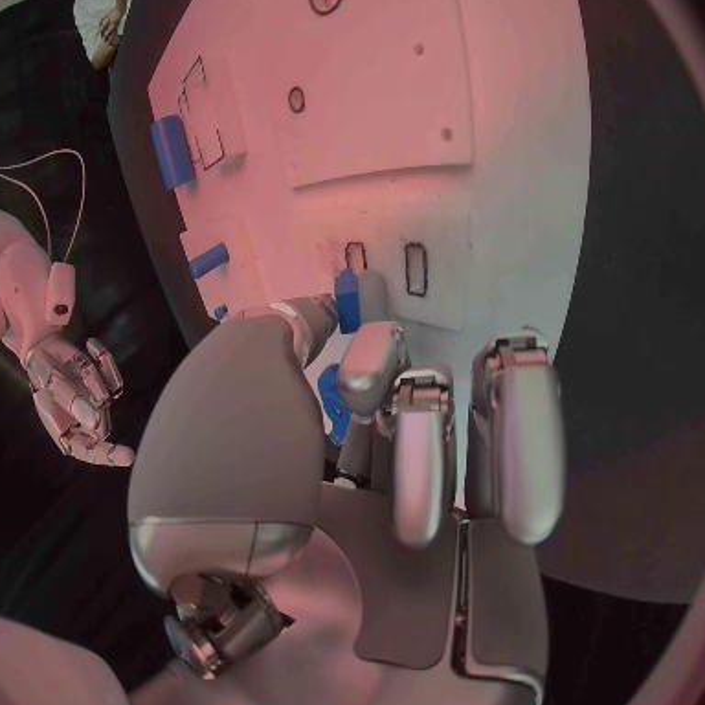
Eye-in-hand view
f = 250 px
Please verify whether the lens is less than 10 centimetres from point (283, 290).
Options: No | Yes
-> No
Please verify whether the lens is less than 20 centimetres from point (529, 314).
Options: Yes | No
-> Yes
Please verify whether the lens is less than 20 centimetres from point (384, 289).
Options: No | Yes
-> Yes
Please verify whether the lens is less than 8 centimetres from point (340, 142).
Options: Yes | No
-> No
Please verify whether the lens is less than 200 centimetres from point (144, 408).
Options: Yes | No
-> Yes
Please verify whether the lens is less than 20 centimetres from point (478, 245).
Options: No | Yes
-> Yes
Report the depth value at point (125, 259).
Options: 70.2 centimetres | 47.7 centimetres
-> 70.2 centimetres
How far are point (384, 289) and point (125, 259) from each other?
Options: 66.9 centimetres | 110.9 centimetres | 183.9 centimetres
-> 110.9 centimetres
